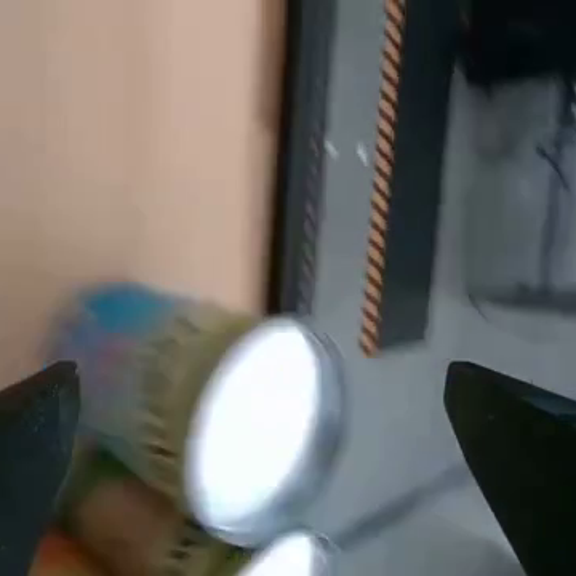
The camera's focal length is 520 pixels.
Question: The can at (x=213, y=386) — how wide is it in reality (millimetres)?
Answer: 58

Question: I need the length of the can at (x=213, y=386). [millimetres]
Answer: 111

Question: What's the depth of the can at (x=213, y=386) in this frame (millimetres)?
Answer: 133

